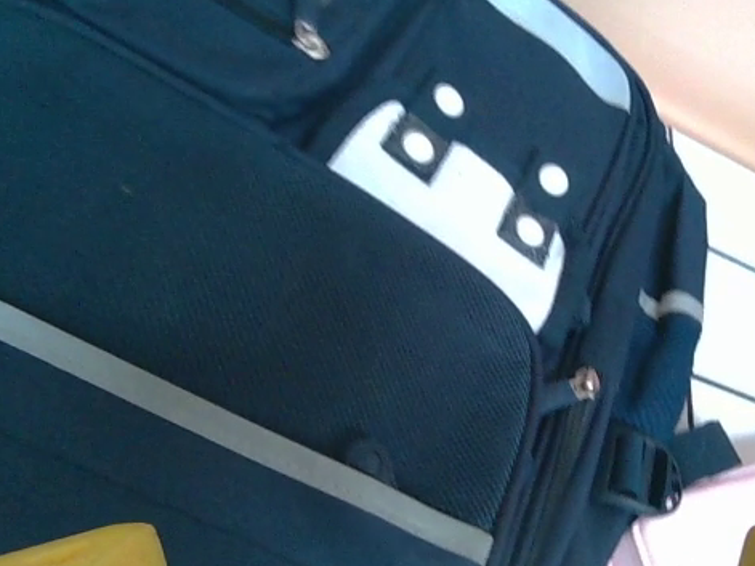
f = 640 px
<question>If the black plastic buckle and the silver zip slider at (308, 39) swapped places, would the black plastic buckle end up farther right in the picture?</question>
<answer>no</answer>
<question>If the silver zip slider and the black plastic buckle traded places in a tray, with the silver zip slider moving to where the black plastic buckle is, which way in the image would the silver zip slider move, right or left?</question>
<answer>right</answer>
